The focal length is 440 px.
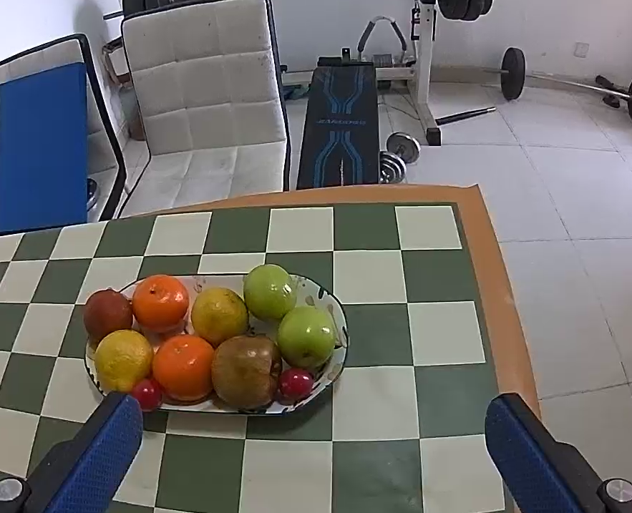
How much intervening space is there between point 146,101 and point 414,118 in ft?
4.306

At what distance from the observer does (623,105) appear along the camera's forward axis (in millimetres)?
2075

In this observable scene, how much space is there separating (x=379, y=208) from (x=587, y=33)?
7.434 ft

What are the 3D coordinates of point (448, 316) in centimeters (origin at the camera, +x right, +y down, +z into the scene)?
(13.9, 6.2, 44.5)

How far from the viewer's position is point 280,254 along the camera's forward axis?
1.689 ft

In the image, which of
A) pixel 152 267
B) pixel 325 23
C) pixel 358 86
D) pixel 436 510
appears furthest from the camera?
pixel 325 23

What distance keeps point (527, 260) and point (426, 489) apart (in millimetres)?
1237

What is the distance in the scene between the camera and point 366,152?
5.125 feet

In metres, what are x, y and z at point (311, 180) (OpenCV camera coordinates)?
(-0.015, -0.262, 1.515)

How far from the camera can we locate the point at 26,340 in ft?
1.485

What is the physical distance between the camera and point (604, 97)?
2099mm

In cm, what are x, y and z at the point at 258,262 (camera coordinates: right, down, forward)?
(-6.6, 0.7, 51.0)

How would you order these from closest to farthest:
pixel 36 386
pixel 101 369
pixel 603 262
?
pixel 101 369
pixel 36 386
pixel 603 262

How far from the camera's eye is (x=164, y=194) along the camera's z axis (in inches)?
41.93

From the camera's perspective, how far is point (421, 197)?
564mm

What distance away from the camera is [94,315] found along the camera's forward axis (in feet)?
1.303

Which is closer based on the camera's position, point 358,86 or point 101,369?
point 101,369

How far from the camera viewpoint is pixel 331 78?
1823 mm

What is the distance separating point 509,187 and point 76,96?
1530 mm

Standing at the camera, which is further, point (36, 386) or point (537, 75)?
point (537, 75)

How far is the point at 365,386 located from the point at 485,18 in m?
2.174

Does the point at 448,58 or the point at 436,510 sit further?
the point at 448,58

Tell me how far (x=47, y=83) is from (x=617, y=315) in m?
1.830
